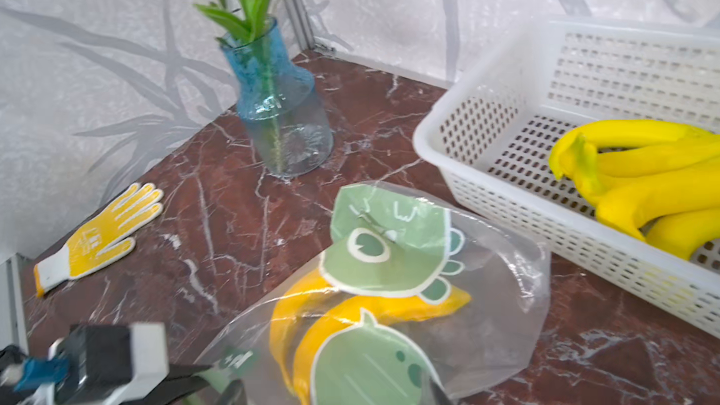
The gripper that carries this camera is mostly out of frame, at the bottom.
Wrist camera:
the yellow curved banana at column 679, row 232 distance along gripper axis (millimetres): 190
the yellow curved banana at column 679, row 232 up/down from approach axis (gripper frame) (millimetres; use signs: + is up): -63
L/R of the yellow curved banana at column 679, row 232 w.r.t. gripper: right
